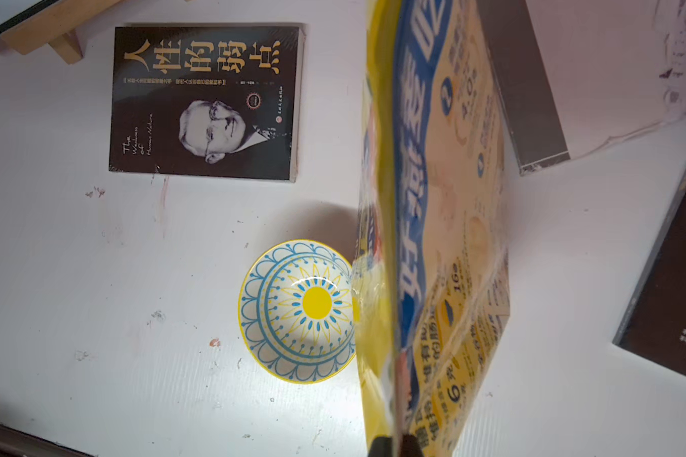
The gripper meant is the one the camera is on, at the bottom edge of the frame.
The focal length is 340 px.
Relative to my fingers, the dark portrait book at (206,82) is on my left.
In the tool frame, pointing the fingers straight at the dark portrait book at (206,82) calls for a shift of 19.7 centimetres to the left and 8.6 centimetres up.
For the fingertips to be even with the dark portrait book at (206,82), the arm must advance 33.3 centimetres.
